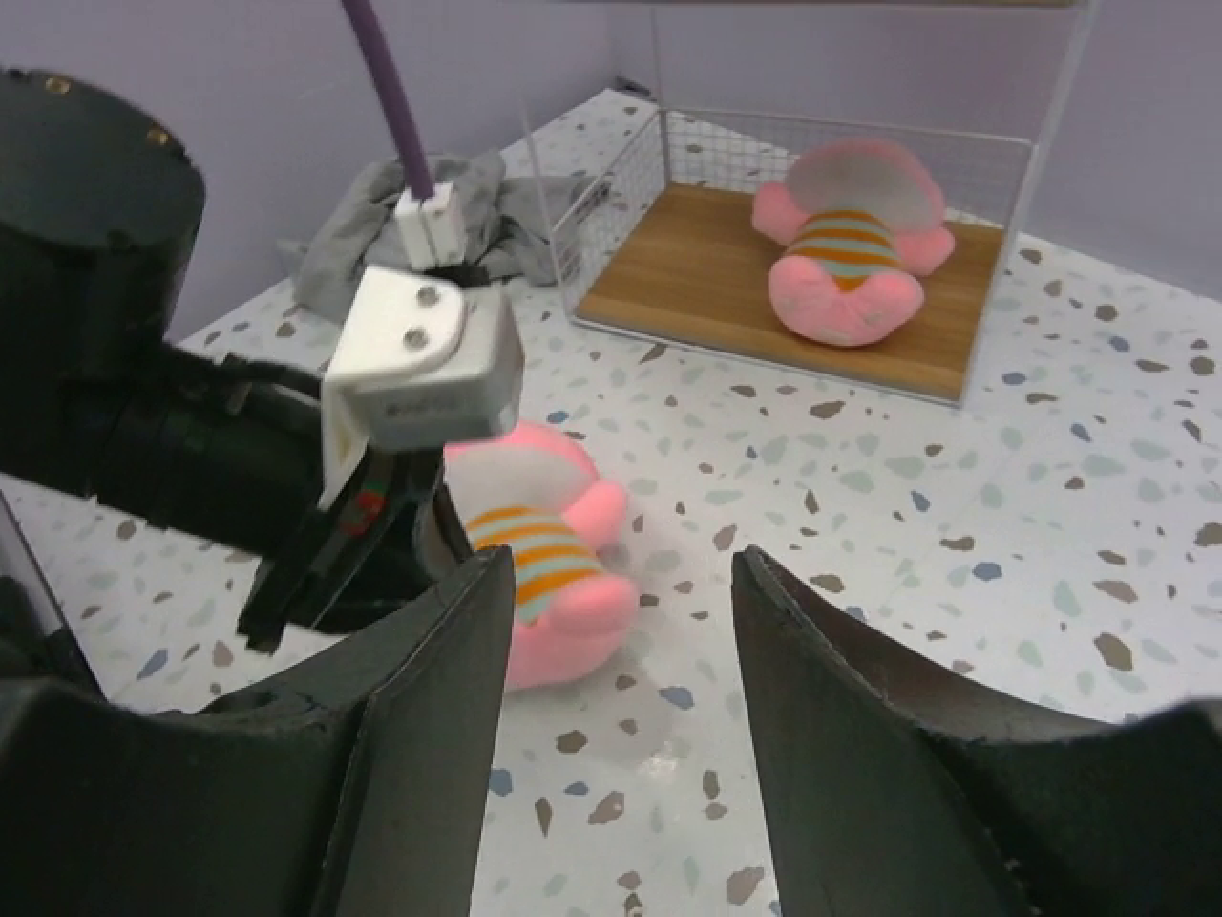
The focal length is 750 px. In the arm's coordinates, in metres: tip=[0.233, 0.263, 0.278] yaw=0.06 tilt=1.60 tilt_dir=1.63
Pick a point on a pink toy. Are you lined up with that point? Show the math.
Pink toy: pixel (854, 214)
Going straight down, the gripper lands at: (704, 878)
Offset right in the image ≈ 0.133 m
Offset up in the image ≈ 0.379 m
Image right, in the arm's axes = (cos(yaw), sin(yaw)) = (cos(0.06), sin(0.06)) = (0.998, 0.060)
Image up, in the arm's axes = (-sin(yaw), cos(yaw)) = (-0.060, 0.998)
Move = offset right · image right + offset up · image up = 0.133 · (0.998, 0.060) + 0.379 · (-0.060, 0.998) = (0.110, 0.386) m
Target = tip + move = (0.233, 0.263) + (0.110, 0.386) = (0.343, 0.649) m
Distance to move = √(0.110² + 0.386²) = 0.401 m
Lined up (within 0.02 m)? 0.401 ≥ 0.02, so no
